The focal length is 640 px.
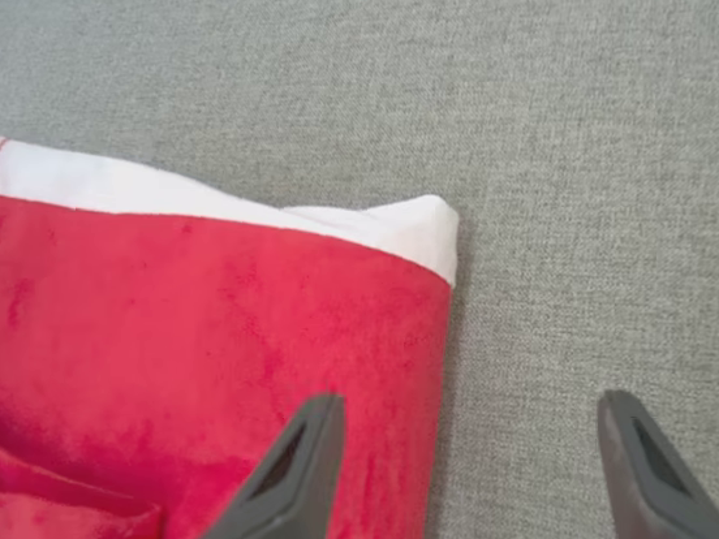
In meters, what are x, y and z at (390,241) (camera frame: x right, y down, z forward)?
(0.007, -0.006, 0.144)

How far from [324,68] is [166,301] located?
95mm

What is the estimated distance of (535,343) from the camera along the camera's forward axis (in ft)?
0.468

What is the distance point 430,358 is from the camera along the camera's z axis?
0.142 m

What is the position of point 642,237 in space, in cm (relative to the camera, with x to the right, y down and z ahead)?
(6.4, -0.8, 13.7)

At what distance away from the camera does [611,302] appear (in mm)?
136

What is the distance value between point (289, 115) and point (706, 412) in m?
0.149

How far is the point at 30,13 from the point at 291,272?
253 millimetres

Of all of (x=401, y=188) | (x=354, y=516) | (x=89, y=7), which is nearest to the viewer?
(x=354, y=516)

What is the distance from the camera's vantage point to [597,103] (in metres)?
0.156

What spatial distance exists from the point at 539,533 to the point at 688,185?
85mm

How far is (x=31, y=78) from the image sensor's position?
30.2 cm

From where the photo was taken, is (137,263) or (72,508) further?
(137,263)

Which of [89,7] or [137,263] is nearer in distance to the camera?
[137,263]

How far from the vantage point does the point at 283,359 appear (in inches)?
5.51

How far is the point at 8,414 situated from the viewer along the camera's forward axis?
0.160 m

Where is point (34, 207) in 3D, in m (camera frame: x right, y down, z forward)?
(-0.076, -0.014, 0.171)

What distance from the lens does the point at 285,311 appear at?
142 mm

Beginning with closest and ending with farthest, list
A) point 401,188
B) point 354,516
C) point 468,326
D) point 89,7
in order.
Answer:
point 354,516 → point 468,326 → point 401,188 → point 89,7

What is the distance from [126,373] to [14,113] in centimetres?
18.9

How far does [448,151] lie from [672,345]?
7.9cm

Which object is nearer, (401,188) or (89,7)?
(401,188)

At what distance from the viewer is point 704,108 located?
0.462 feet
